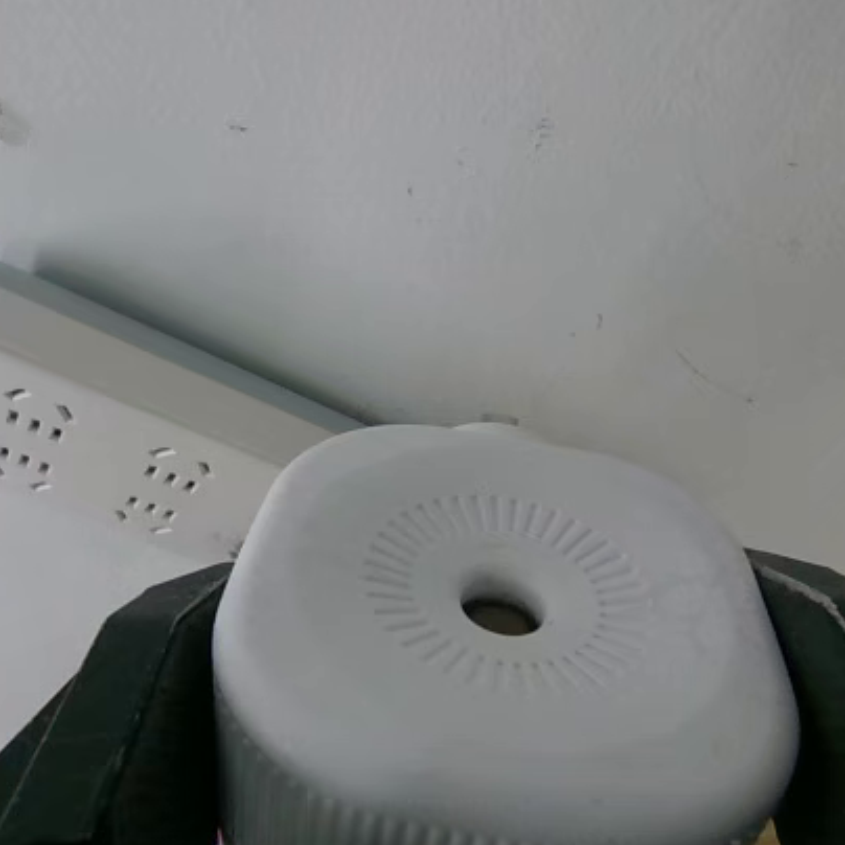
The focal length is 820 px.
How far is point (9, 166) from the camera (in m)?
0.21
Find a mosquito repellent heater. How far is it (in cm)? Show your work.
Location: (507, 722)
Edge pixels: (218, 713), (793, 713)
Apparent size = 793 - 218 = 575 px
Physical size ~ 5.1 cm
Depth = focal length * physical size / apparent size = 820 * 5.1 / 575 = 7.3 cm
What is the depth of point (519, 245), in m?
0.20
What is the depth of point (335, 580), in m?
0.08
